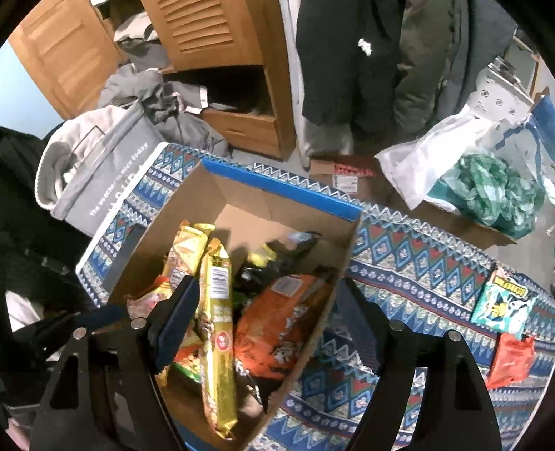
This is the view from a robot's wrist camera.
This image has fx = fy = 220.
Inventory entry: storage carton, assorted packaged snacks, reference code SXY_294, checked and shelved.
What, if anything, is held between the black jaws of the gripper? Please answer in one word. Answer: Nothing
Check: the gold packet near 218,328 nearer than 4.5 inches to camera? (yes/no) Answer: no
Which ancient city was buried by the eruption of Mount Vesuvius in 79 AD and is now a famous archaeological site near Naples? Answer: The city was Pompeii.
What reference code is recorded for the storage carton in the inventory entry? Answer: SXY_294
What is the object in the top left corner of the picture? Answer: It is a piece of wooden furniture with a slatted panel.
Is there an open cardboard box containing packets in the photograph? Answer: Yes, an open cardboard box containing several packets is visible.
